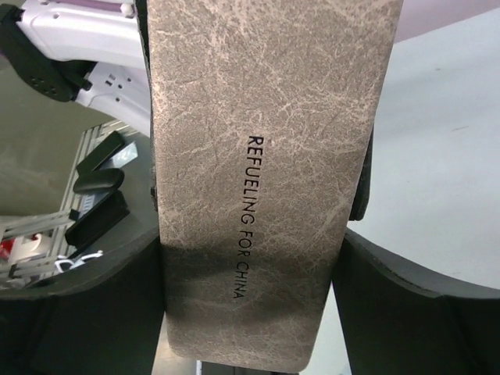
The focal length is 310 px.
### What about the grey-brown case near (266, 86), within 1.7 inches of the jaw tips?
no

